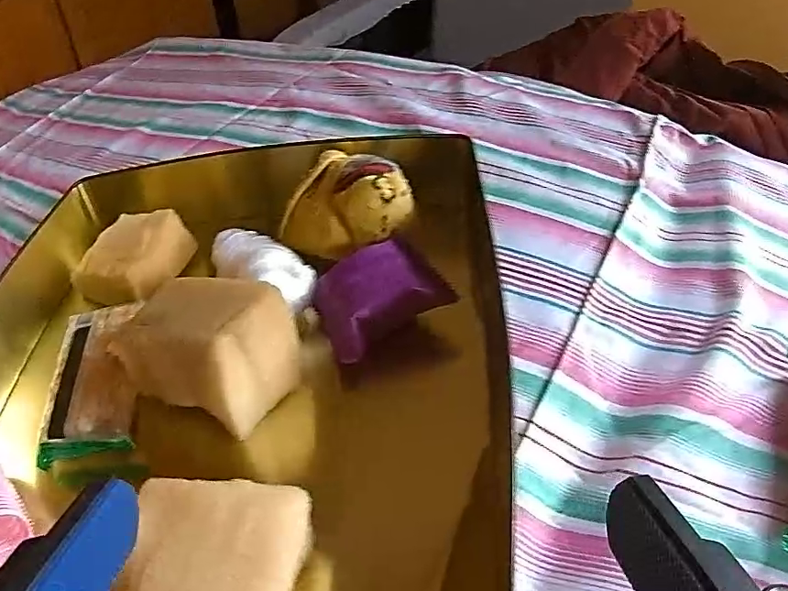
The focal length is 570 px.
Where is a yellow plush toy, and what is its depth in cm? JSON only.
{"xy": [361, 202], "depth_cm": 28.9}
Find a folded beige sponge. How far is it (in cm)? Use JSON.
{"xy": [214, 555], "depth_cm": 16.3}
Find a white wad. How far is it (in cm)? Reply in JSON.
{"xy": [259, 257], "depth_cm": 28.2}
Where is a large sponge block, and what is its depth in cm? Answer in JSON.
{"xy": [217, 349], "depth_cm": 22.1}
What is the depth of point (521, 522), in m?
0.208
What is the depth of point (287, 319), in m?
0.245
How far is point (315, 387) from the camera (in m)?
0.267
